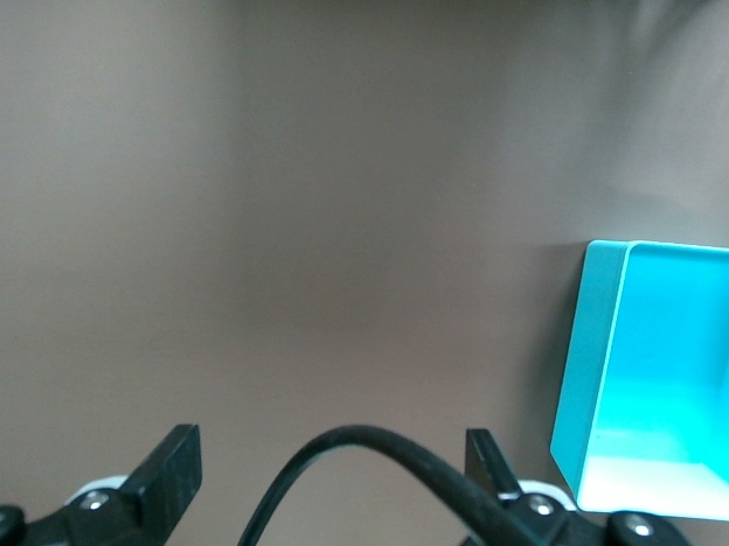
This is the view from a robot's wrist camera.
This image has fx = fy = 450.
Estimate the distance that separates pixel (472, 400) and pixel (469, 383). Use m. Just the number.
0.023
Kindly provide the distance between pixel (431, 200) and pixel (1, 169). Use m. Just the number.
0.466
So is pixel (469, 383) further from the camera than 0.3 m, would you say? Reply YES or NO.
YES
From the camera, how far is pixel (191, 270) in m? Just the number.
0.506
